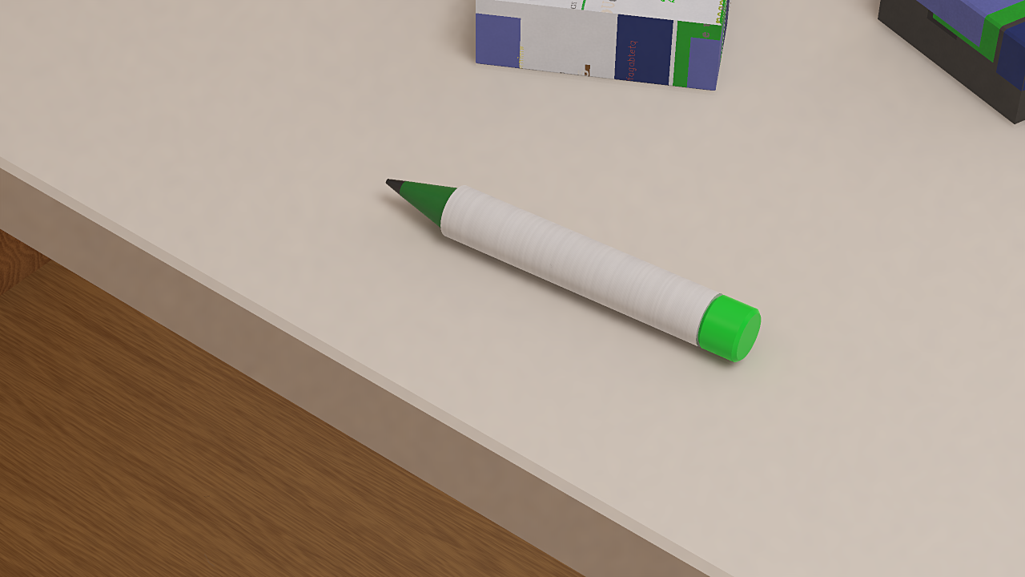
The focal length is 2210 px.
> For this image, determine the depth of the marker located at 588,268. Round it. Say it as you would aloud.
Fifty-eight centimetres
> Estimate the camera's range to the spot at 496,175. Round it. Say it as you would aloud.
Sixty-three centimetres
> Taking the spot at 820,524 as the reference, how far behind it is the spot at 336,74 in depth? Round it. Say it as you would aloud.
Thirteen centimetres
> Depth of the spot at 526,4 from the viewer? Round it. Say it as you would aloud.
Sixty-five centimetres
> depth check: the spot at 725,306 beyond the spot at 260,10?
No
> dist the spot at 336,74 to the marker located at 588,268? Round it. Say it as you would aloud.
Thirteen centimetres
